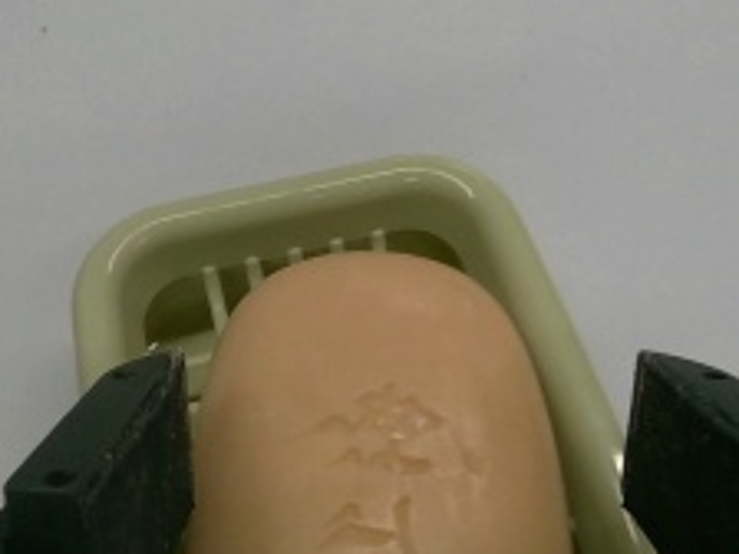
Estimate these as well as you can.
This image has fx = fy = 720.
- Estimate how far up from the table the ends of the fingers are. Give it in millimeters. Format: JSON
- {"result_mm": 35}
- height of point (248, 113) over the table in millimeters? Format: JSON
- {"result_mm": 0}
